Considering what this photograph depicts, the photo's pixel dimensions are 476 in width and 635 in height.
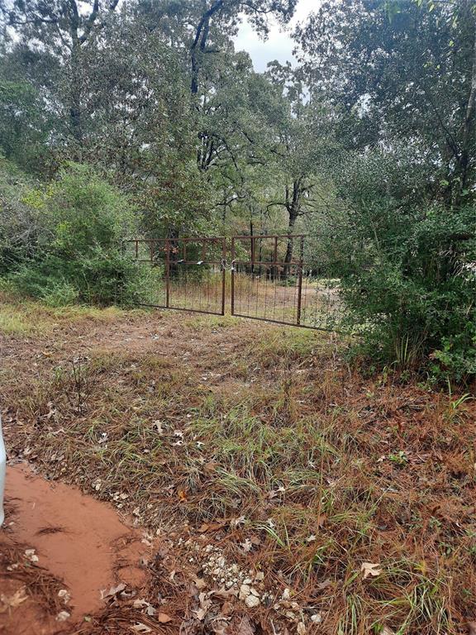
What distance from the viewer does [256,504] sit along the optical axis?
2.05 meters

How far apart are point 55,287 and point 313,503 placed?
20.8ft

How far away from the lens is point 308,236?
3.95 metres

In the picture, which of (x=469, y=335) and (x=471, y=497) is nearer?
(x=471, y=497)

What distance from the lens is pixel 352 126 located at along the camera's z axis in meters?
4.29

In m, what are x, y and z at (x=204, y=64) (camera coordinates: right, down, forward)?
(-1.11, -8.34, 11.82)

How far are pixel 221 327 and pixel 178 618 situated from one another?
4609mm

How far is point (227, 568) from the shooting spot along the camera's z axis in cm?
172

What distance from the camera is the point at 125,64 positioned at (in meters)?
10.0

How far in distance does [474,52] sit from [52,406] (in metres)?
4.79

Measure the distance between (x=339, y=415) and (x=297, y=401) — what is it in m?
0.41

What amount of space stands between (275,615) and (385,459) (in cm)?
118

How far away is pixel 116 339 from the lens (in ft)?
16.8

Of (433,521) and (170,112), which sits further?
(170,112)

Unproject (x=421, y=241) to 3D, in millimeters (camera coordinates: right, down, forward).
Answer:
(1586, -652, 3086)

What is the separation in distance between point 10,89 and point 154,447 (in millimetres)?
13321

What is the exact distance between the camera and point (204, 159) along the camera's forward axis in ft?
43.3

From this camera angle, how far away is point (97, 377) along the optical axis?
362cm

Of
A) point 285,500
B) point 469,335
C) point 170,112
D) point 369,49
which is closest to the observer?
point 285,500

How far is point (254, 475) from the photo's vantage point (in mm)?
2268

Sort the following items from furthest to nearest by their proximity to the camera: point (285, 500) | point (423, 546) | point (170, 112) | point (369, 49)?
point (170, 112) → point (369, 49) → point (285, 500) → point (423, 546)

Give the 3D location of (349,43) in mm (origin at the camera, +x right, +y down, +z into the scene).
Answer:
(1283, -3161, 4129)

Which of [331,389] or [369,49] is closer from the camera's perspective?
[331,389]
